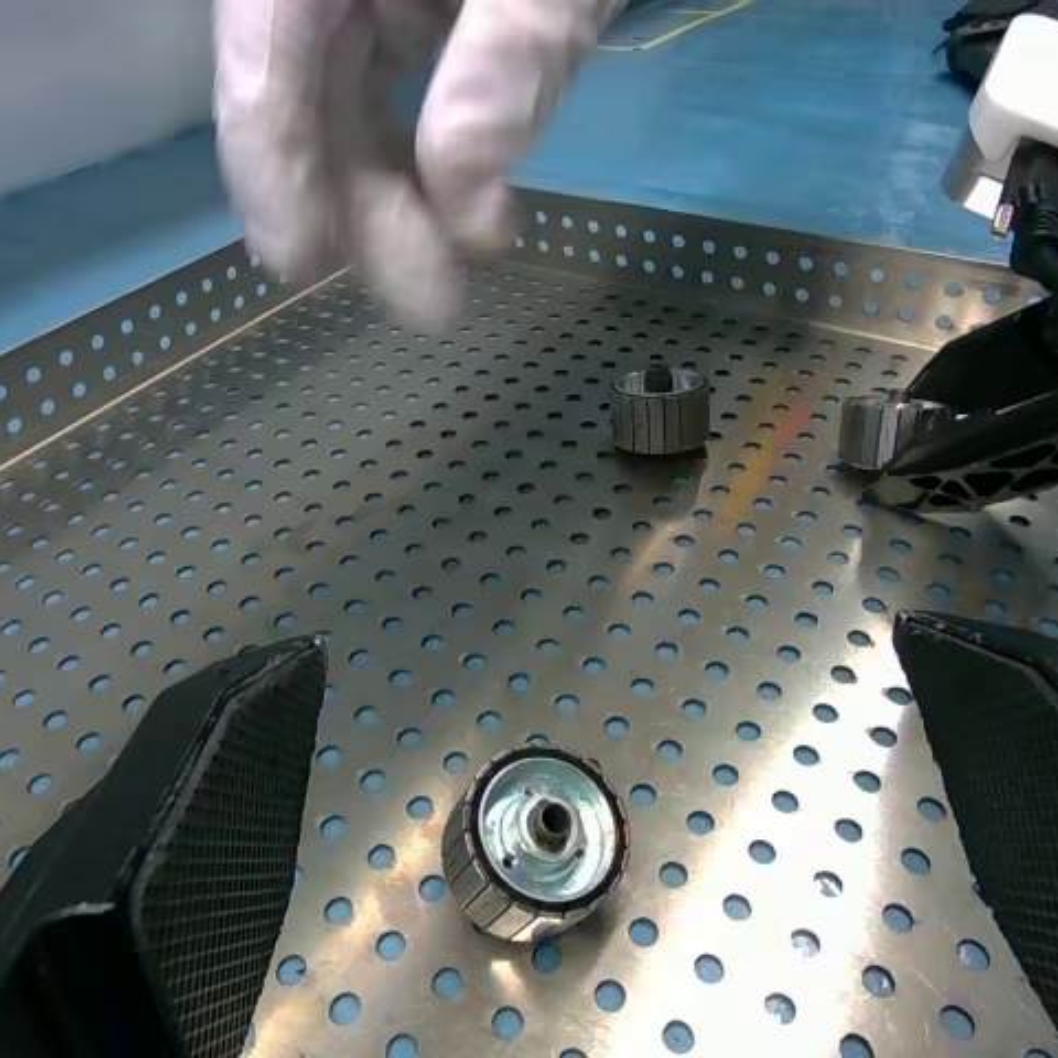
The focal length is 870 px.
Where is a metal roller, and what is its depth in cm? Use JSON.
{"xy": [538, 832], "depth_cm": 18.5}
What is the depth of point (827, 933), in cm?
18.5
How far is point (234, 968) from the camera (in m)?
0.074
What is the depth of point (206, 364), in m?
0.393
